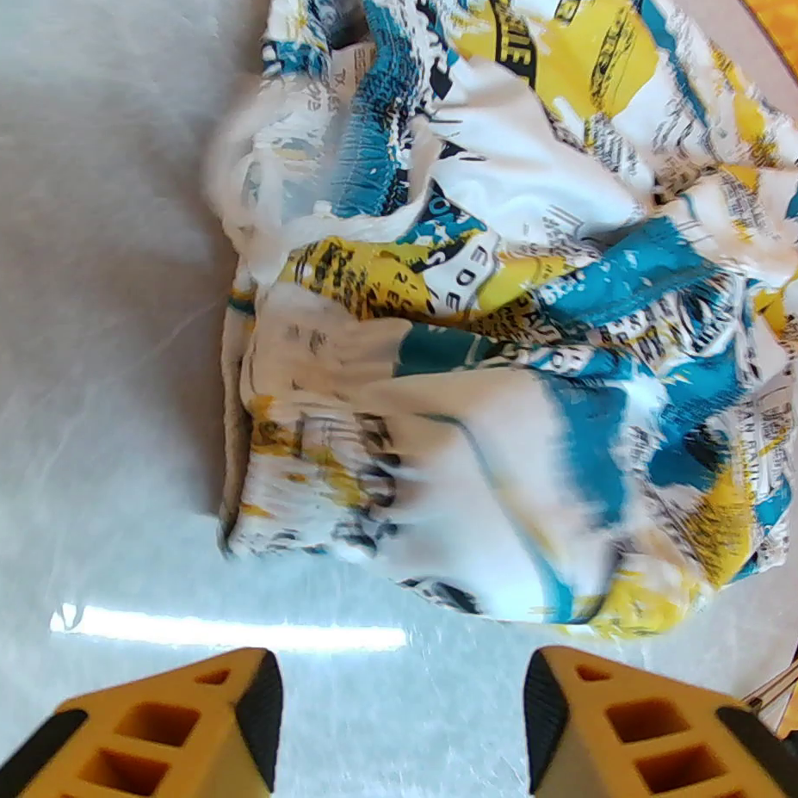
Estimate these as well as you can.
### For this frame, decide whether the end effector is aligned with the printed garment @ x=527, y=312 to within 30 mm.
no

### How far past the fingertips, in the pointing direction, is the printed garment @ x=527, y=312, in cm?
13.1 cm

